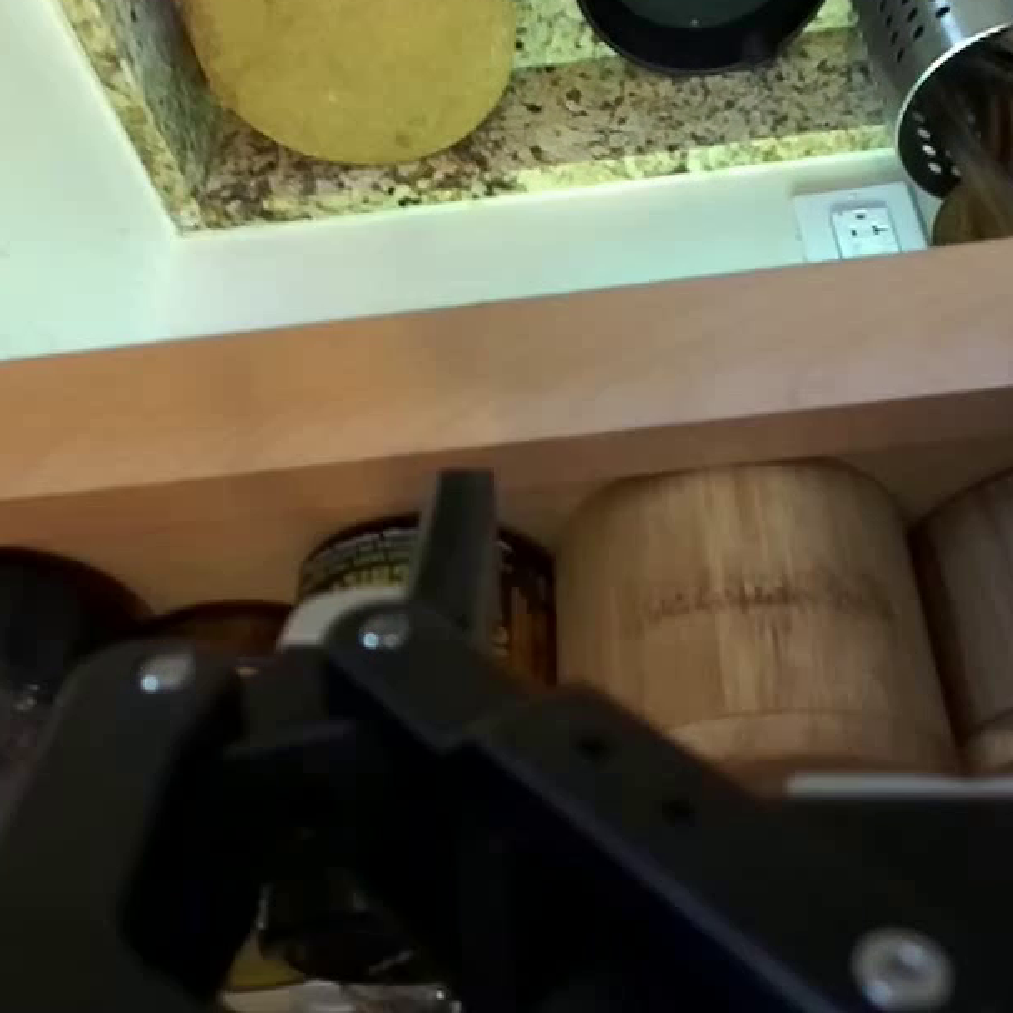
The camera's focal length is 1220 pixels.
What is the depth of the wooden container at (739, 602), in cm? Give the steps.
True span ≈ 7.9 cm
Edge pixels: (559, 641), (920, 613)
Span in the image = √((920 − 559)² + (641 − 613)²) = 362 px
Depth = focal length × true span / span in the image = 1220 × 7.9 / 362 = 26.6 cm
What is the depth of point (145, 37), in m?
0.708
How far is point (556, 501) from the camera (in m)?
0.284
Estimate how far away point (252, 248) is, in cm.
76.3
